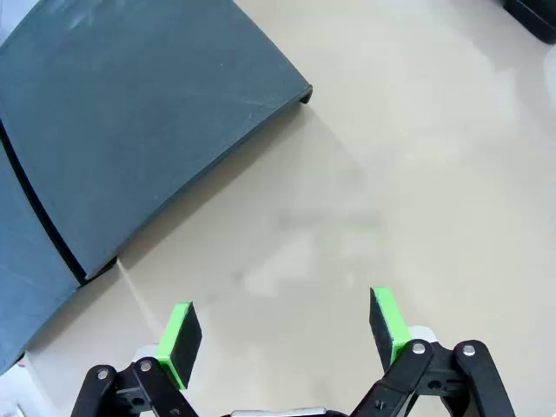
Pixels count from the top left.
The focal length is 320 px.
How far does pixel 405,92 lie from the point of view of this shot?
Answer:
The camera is separated from pixel 405,92 by 24.3 cm.
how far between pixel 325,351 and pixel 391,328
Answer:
The actual distance between pixel 325,351 and pixel 391,328 is close to 14.5 cm.
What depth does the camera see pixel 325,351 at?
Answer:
From the look of it, pixel 325,351 is 23.4 cm from the camera.
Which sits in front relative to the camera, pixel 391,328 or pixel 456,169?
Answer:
Of the two, pixel 391,328 and pixel 456,169, the one nearest the camera is pixel 391,328.
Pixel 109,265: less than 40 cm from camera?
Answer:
Yep.
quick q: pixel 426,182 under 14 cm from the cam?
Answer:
Nope.
